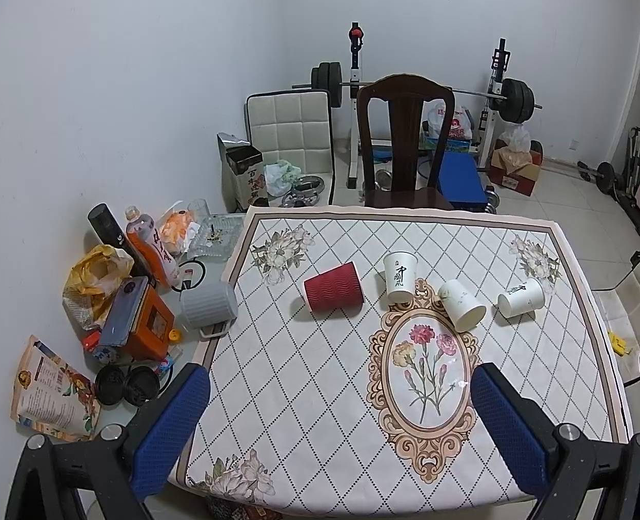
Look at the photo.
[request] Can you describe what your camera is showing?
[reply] I see a table with a patterned cloth, a red cup and several white cups on it, clutter along the left side, and a dark wooden chair and barbell behind it.
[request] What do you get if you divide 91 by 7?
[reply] Dividing 91 by 7 gives 13.
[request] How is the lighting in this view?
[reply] Bright and fairly even.
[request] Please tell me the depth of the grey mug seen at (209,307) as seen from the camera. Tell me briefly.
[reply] I'd estimate 22.8 inches.
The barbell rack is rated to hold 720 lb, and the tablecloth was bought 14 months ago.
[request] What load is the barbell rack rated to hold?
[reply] 720 lb.
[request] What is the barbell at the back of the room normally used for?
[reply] It is normally lifted for strength training.
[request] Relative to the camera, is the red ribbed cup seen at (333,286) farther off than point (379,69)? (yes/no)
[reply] No
